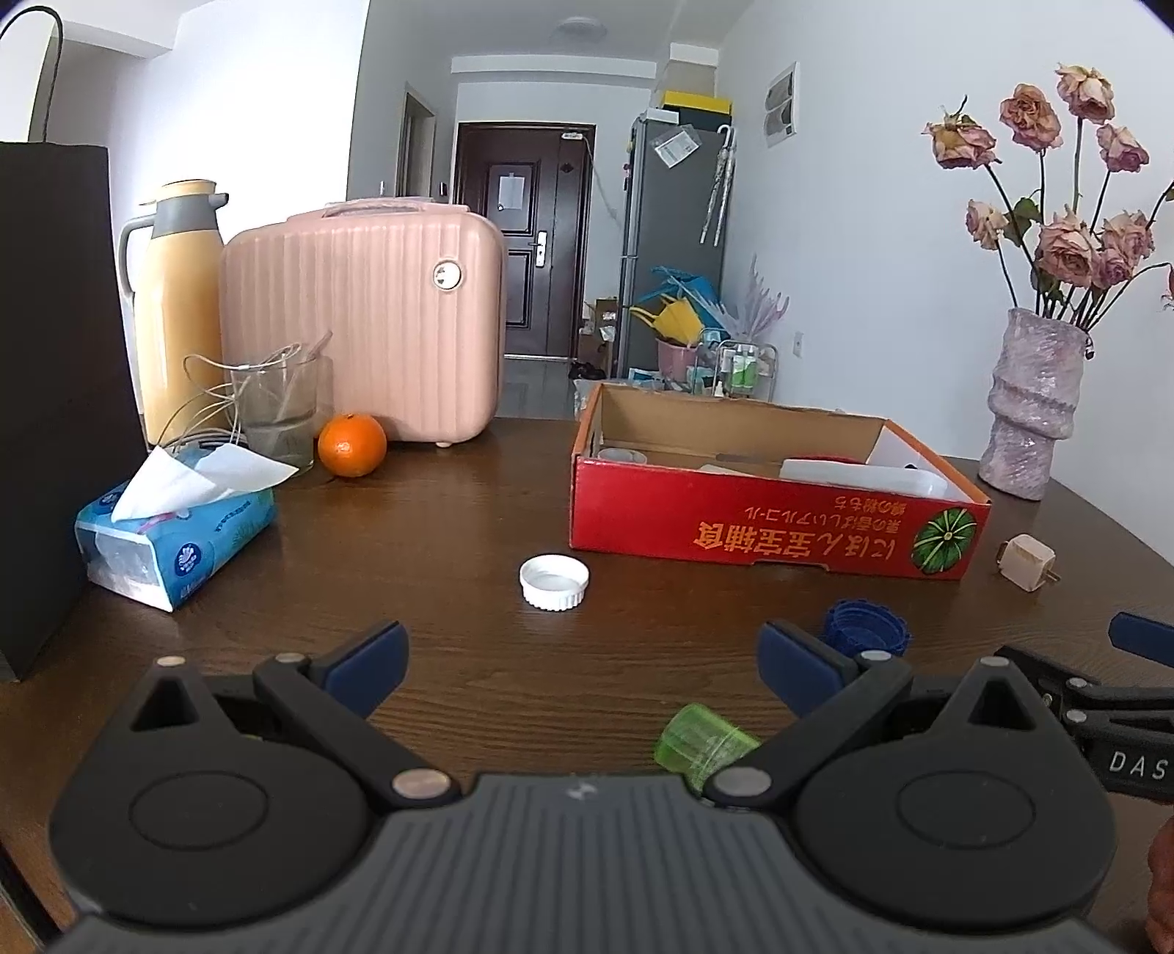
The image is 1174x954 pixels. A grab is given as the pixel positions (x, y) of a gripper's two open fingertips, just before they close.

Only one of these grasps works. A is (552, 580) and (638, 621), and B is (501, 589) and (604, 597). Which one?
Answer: B

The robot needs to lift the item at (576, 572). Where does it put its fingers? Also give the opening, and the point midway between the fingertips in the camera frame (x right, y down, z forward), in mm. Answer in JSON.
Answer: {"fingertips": [[503, 586], [603, 591]], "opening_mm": 61, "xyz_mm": [-19, 61, 331]}

